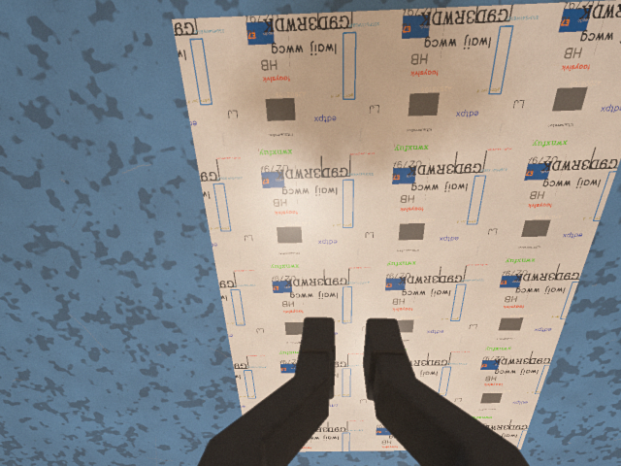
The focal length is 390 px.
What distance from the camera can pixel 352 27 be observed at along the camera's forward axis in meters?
0.166

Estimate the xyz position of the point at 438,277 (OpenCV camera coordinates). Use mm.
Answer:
(74, 26, 224)

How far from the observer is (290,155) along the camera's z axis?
0.630ft

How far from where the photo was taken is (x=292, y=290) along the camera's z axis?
23.0 cm

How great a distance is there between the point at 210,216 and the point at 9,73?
0.110m

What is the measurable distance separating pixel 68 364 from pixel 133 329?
6.0cm

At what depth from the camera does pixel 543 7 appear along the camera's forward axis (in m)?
0.161

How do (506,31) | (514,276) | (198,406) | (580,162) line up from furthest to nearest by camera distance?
(198,406)
(514,276)
(580,162)
(506,31)

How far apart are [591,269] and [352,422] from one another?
18.7 cm

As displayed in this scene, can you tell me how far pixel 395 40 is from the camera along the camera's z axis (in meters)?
0.168

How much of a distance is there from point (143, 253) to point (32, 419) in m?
0.183

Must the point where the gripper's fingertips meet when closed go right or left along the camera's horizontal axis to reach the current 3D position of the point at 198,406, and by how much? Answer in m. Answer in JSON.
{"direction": "left", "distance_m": 0.094}

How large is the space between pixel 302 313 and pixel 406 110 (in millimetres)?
131

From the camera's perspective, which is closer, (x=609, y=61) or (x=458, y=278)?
(x=609, y=61)

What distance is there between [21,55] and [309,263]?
168mm

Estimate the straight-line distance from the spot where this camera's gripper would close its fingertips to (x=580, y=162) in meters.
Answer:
0.154

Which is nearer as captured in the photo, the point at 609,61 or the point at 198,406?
the point at 609,61

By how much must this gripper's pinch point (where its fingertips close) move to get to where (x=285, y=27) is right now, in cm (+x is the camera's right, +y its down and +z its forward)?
(-2.4, -12.5, 3.6)

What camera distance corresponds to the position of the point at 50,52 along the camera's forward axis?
0.172m

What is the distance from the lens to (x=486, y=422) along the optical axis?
28.3 centimetres

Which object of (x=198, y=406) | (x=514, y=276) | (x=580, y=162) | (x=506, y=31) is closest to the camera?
(x=506, y=31)

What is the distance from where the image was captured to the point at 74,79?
0.177 metres

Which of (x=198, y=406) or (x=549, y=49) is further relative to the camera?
(x=198, y=406)

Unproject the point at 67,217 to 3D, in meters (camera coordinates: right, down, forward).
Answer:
(-0.132, -0.008, 0.210)

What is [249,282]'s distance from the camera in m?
0.228

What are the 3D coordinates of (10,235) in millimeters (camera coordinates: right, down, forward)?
(-167, 1, 215)
